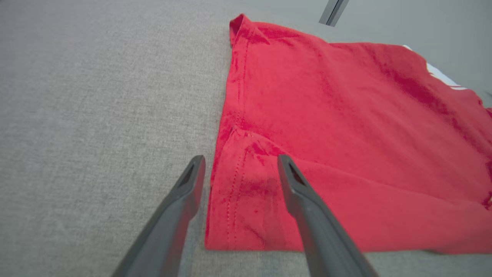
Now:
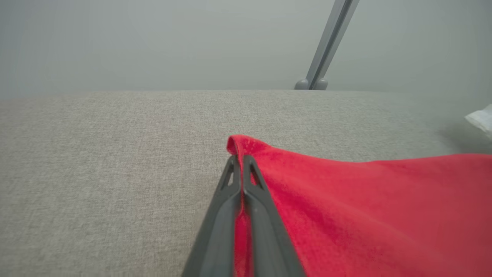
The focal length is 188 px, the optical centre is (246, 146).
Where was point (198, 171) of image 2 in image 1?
[219, 15]
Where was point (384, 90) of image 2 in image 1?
hidden
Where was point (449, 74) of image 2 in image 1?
[452, 55]
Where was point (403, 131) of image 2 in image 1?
[362, 40]
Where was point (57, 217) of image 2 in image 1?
[147, 11]
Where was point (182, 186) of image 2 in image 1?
[210, 17]
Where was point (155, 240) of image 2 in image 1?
[194, 25]
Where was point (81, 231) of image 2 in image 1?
[159, 16]
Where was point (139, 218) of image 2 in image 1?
[187, 19]
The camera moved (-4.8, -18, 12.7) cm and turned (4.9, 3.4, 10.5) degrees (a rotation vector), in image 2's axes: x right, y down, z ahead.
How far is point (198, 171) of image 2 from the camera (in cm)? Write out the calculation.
Match in image 1: (219, 15)
Lens distortion: small
Without the rotation = (219, 15) rotated by (-4.9, -3.4, -10.5) degrees = (188, 44)
Parallax in y = 44 - 171 = -127 px
Pixels from centre = 44 - 146 = -102 px
Depth = (focal length × move down - pixels from centre × move ahead) / parallax = (188 × (-18) - (-102) × 12.7) / (-127) = (-3384 - (-1295.4)) / (-127) = -2088.6 / (-127) = 16.4 cm
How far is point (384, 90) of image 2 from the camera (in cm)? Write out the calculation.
Match in image 1: hidden, so can't triangulate
Depth by eye ≈ 67.8 cm
